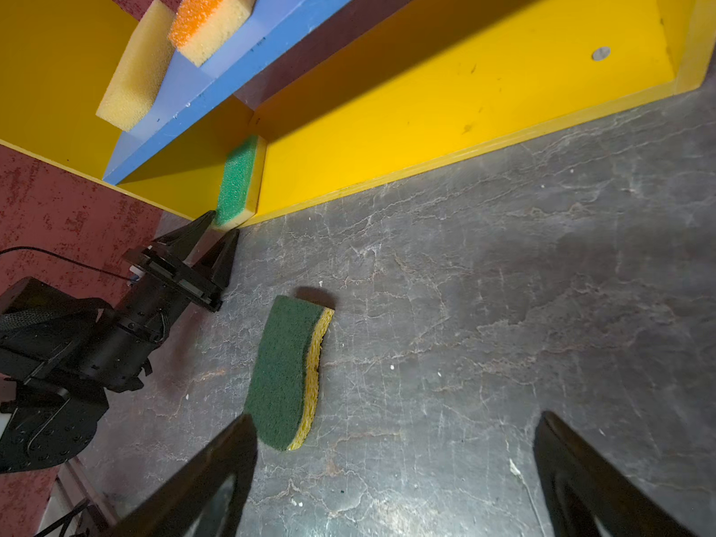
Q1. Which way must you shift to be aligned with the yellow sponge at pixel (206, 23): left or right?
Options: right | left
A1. left

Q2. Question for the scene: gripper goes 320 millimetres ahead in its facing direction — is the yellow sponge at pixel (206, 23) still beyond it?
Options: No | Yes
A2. No

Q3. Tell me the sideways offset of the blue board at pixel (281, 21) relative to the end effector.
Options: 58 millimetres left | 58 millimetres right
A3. 58 millimetres left

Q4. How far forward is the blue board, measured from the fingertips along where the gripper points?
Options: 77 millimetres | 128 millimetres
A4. 128 millimetres

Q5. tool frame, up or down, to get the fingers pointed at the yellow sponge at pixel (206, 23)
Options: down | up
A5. up

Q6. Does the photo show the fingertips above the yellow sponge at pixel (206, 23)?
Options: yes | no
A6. no

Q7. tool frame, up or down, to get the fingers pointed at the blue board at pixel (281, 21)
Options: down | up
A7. up

